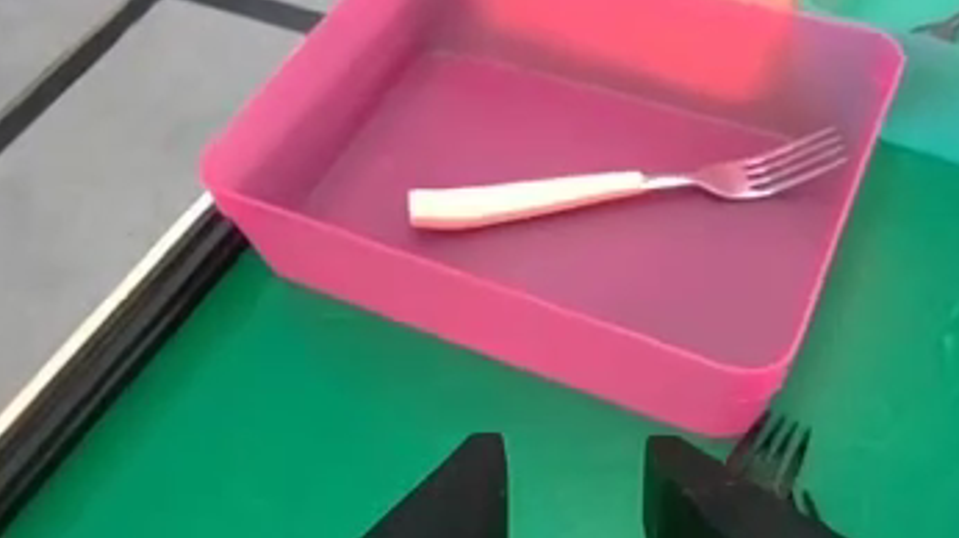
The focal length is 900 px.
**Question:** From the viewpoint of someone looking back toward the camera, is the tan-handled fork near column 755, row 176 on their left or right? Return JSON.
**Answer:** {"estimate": "left"}

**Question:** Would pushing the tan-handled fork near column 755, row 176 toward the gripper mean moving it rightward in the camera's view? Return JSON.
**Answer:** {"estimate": "no"}

